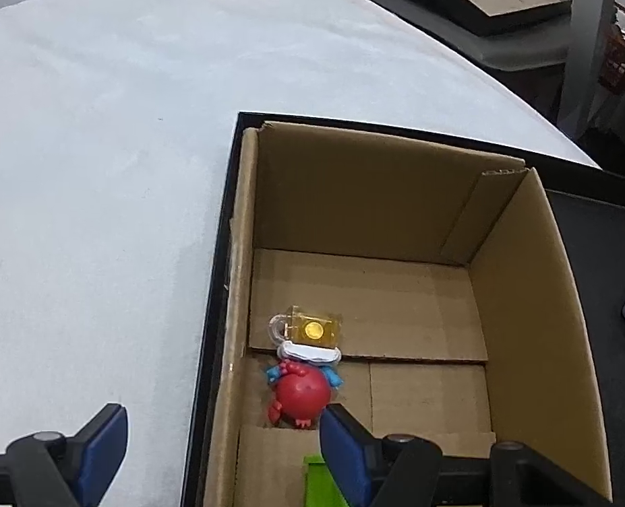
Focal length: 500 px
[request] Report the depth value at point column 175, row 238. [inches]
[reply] 12.0
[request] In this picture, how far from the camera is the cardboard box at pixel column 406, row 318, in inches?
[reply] 11.1
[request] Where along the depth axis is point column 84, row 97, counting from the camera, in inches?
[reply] 15.1
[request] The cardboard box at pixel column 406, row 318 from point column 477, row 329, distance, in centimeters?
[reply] 4.5
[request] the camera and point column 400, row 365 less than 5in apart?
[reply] nope
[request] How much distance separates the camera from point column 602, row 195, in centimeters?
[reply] 38.4
